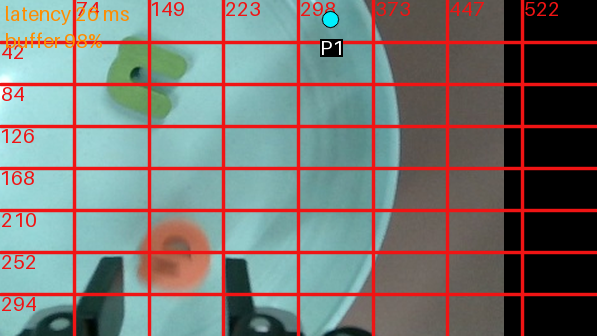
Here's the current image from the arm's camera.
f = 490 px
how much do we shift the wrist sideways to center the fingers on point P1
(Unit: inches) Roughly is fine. 2 right
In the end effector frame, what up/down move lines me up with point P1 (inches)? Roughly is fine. 4 up
